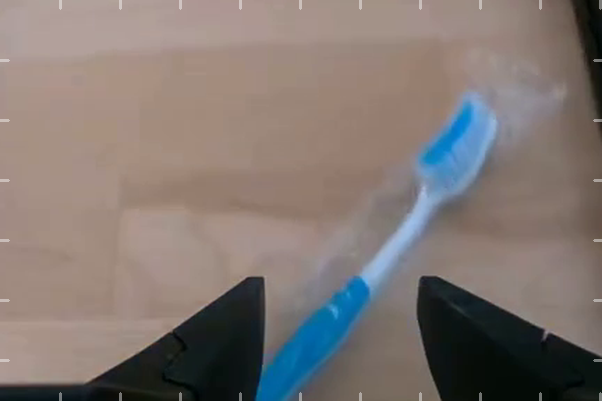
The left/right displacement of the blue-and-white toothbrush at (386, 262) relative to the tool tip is 16 mm right.
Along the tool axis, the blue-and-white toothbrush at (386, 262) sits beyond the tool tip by 23 mm.
